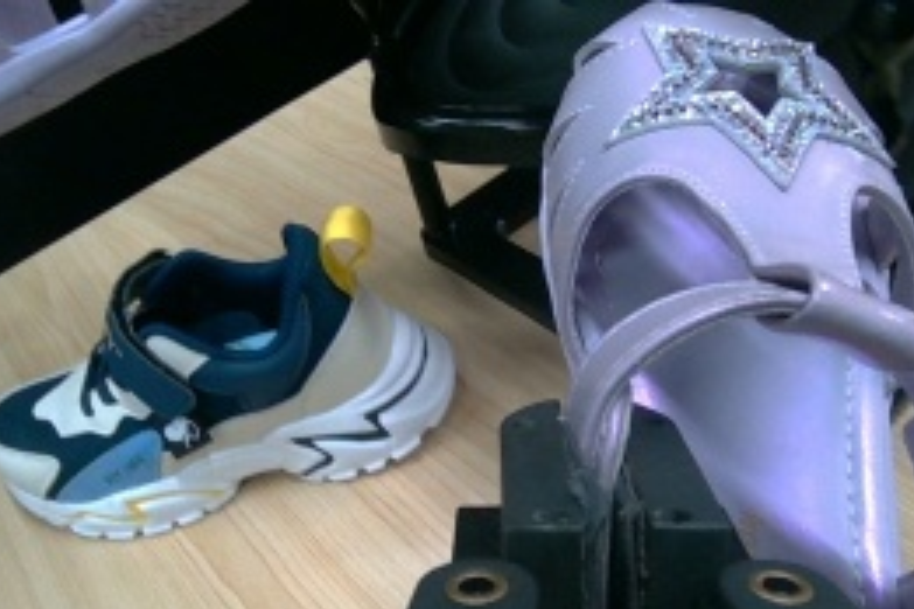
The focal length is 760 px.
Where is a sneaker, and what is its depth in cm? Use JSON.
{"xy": [257, 372], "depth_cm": 30.0}
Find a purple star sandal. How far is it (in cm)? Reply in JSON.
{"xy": [747, 299], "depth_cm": 9.0}
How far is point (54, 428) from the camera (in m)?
0.339
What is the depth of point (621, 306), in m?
0.137
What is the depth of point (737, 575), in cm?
7.2
